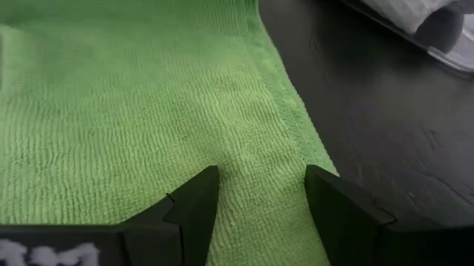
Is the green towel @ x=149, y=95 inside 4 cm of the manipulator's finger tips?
no
